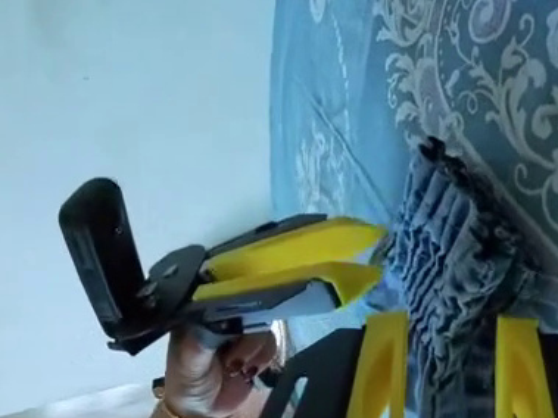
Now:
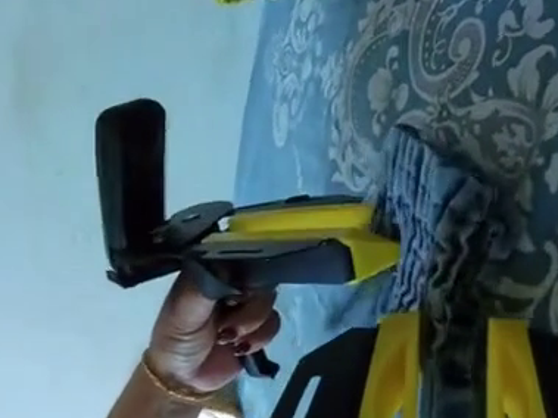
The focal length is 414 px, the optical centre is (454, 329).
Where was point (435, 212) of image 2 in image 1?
moved
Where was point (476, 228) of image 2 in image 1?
moved
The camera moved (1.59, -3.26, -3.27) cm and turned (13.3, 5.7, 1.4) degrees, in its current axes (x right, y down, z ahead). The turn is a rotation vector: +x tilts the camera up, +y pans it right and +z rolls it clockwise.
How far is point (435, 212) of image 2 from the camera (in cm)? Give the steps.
Same point in image 1: it moved, so can't triangulate
Depth ~ 19.5 cm
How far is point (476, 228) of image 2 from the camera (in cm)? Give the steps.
Same point in image 1: it moved, so can't triangulate
Depth ~ 20.1 cm
